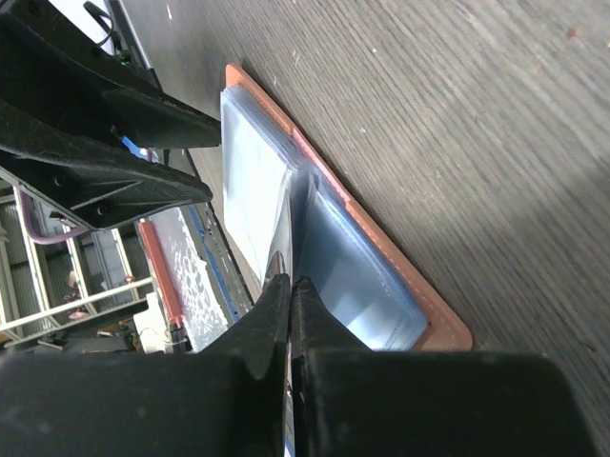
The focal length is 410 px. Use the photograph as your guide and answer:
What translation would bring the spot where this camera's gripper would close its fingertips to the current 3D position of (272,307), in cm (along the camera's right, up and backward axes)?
(-0.3, -0.1, 4.3)

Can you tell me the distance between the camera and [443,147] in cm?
10.0

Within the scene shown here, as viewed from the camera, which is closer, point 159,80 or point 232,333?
point 232,333

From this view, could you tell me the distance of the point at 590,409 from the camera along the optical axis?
0.085 meters

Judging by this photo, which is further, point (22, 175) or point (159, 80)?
point (159, 80)

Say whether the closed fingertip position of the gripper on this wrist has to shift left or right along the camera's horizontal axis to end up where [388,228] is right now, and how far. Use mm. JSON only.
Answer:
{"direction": "right", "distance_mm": 31}

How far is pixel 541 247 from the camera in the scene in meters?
0.084

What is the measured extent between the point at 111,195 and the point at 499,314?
211 mm

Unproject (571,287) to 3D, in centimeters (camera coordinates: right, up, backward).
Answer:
(5.2, -1.1, -8.1)

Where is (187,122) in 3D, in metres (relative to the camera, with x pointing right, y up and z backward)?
(-0.065, 0.059, -0.227)

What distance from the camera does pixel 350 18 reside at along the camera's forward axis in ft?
0.384

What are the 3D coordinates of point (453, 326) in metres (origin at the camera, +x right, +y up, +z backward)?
(0.039, -0.026, -0.110)

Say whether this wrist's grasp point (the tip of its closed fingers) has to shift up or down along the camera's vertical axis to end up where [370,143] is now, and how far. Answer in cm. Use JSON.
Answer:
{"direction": "up", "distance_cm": 4.6}

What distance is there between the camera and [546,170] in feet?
0.259

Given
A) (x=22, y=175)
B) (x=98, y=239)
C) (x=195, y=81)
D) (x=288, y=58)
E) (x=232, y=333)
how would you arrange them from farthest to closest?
(x=98, y=239), (x=195, y=81), (x=22, y=175), (x=288, y=58), (x=232, y=333)

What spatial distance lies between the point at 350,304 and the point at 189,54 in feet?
0.692

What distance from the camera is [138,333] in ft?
3.388

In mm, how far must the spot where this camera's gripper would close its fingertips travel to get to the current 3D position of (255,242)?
60

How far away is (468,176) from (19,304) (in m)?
4.341

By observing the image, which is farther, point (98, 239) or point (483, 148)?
point (98, 239)

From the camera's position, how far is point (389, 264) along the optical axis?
12.7 cm

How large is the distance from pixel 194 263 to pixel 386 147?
0.393 m

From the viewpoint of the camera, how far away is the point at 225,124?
19.1 cm

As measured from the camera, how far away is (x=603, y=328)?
78mm

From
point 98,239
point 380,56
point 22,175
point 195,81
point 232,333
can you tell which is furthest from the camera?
point 98,239

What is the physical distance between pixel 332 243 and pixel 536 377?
0.375 feet

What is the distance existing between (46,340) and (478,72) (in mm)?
4274
